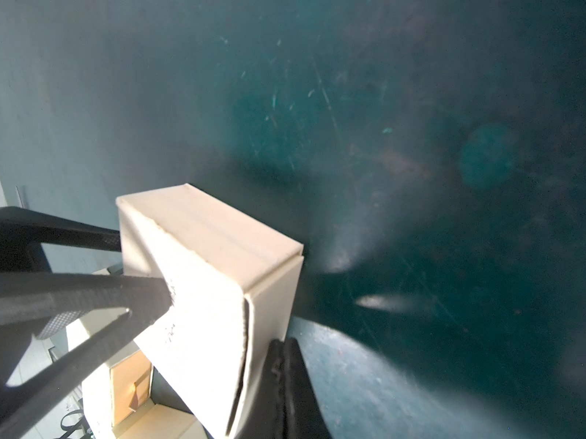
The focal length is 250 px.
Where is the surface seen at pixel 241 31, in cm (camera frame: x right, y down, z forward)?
(-2.0, -6.7, 9.2)

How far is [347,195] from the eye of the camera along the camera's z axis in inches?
3.36

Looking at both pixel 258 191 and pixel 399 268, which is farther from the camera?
pixel 258 191

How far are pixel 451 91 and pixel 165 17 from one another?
123 millimetres

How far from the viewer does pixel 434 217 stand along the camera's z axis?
0.244ft

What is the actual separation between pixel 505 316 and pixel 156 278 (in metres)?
0.119

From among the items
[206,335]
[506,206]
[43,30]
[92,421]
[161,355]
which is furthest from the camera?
[92,421]

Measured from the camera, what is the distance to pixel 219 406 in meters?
0.099

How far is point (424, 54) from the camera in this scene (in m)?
0.067

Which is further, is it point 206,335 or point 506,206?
point 206,335

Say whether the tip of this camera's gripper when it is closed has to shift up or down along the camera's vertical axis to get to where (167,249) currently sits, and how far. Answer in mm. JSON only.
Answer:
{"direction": "up", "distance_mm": 39}

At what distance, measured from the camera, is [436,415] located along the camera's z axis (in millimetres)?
87

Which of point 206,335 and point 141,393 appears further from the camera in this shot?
point 141,393

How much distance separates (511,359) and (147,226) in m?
0.125

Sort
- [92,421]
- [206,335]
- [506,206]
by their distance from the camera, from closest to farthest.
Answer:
[506,206]
[206,335]
[92,421]

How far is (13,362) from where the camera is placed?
0.089 metres

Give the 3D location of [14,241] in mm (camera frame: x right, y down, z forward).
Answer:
(-143, 11, 115)

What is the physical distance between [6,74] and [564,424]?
0.463m

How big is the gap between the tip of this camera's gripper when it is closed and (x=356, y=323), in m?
0.033

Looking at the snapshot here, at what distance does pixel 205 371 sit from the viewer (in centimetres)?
10.0

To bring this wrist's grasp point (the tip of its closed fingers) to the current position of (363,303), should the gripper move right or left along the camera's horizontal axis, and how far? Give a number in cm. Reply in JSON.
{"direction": "right", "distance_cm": 3.2}

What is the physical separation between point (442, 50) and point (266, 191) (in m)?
0.068

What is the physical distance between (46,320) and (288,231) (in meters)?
0.116

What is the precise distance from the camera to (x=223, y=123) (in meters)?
0.105

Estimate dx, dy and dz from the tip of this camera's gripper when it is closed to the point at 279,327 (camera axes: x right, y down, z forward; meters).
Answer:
(0.002, -0.009, 0.004)

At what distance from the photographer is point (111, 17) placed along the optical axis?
0.129m

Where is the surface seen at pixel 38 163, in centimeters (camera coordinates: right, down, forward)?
(-28.1, -5.7, 24.8)
